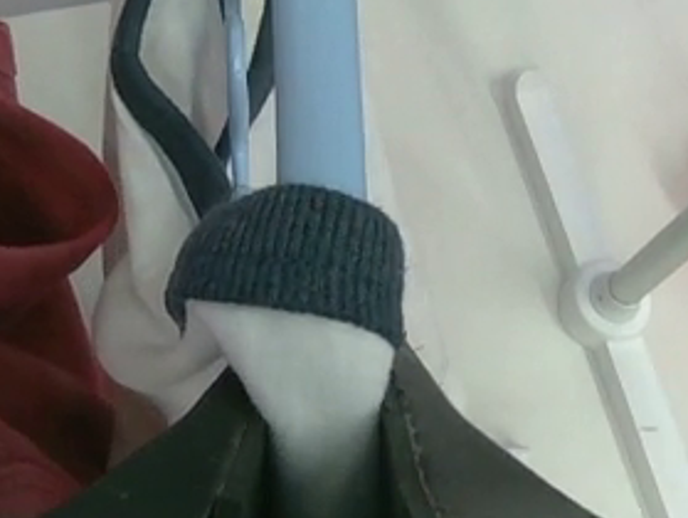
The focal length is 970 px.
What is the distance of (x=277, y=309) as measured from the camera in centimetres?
11.1

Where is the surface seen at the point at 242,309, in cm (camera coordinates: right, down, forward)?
(-1.2, 0.6, 11.2)

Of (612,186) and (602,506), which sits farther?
(612,186)

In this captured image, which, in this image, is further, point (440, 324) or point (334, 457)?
point (440, 324)

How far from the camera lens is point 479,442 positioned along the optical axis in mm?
99

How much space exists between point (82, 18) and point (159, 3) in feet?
1.782

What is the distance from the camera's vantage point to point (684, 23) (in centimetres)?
81.1

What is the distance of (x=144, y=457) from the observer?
0.095 m

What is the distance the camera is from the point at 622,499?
2.075ft

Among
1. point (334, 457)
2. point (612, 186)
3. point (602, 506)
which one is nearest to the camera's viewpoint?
point (334, 457)

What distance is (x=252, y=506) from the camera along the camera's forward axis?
0.101m

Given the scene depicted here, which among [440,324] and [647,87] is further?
[647,87]

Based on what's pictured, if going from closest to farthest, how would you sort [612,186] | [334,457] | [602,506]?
[334,457] < [602,506] < [612,186]

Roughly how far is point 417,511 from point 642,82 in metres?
0.751

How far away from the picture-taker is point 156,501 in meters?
0.084

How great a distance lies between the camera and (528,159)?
2.335 feet

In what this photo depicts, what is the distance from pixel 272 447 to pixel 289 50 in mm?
53

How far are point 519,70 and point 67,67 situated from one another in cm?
34.2

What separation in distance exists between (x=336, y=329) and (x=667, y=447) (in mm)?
575

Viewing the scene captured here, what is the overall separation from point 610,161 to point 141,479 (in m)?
0.691

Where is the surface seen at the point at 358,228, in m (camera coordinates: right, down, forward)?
(0.002, -0.004, 0.117)

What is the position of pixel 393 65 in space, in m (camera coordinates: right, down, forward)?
(0.037, -0.147, 0.729)

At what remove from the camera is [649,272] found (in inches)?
23.59
